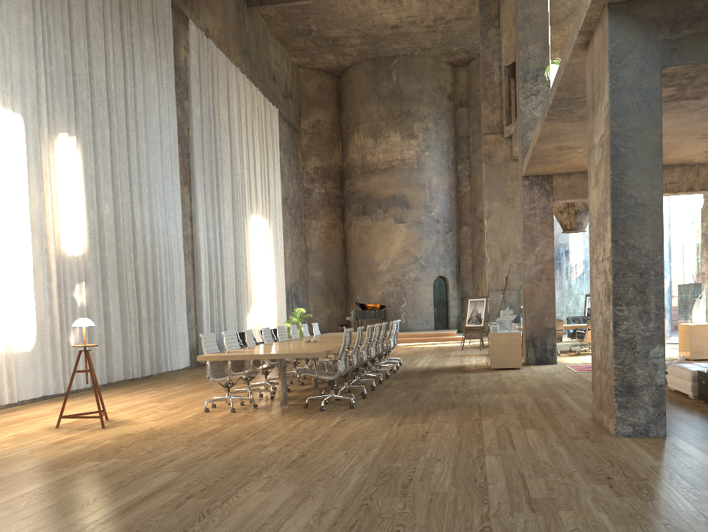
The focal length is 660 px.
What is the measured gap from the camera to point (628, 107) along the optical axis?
6007 millimetres

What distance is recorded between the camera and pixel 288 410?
833 centimetres

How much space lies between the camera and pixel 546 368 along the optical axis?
12.5 meters

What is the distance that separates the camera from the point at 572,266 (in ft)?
87.5

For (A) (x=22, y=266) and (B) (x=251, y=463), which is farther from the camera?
(A) (x=22, y=266)

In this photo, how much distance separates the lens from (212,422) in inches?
299

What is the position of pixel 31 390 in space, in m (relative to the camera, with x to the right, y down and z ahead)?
(-4.97, 1.91, 10.09)

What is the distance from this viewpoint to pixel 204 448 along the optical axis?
606 centimetres

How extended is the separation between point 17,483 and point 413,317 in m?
22.9

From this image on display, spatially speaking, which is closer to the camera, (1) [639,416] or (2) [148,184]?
(1) [639,416]

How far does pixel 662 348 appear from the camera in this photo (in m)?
5.82

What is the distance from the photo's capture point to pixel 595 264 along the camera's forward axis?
6695mm

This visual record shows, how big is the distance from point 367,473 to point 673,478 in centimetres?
216

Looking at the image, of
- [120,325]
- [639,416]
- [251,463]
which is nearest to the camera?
[251,463]

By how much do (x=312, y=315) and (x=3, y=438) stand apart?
21.3 metres

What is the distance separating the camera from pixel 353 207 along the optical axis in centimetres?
2885

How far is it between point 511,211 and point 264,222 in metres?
8.02

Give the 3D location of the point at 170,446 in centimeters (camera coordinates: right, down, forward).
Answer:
(-178, 174, 625)

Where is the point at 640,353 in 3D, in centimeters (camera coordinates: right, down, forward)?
(258, 78, 585)

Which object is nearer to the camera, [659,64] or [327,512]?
[327,512]

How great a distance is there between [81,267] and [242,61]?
39.5ft

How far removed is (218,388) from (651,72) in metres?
8.26

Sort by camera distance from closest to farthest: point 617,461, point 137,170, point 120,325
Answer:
point 617,461, point 120,325, point 137,170
